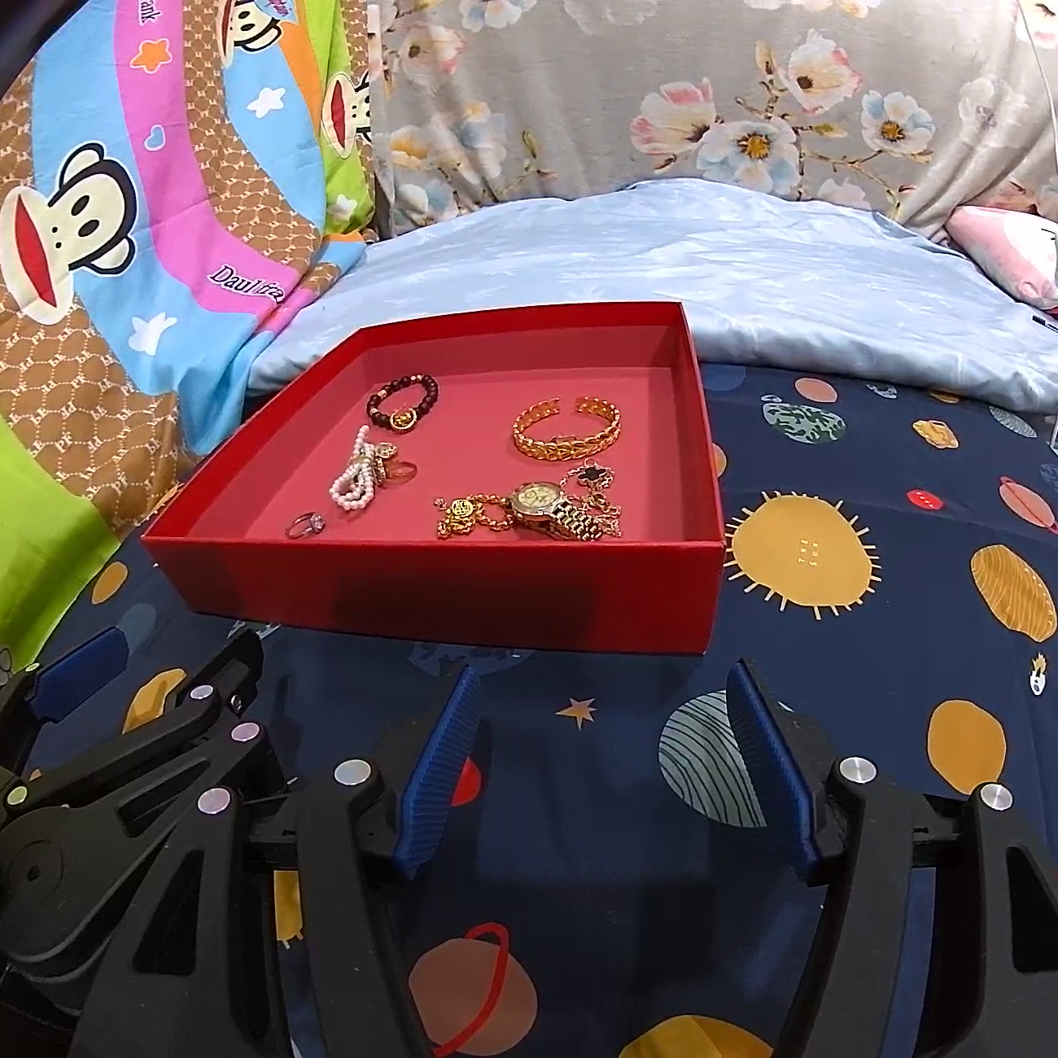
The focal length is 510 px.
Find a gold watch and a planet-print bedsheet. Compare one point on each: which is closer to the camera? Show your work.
Gold watch: at (539, 504), depth ≈ 20.3 cm
Planet-print bedsheet: at (927, 585), depth ≈ 17.8 cm
Depths: 17.8 < 20.3
Answer: planet-print bedsheet
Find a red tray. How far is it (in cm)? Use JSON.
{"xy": [380, 574], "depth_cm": 14.8}
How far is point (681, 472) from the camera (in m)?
0.238
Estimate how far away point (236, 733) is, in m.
0.081
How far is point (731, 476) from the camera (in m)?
0.237
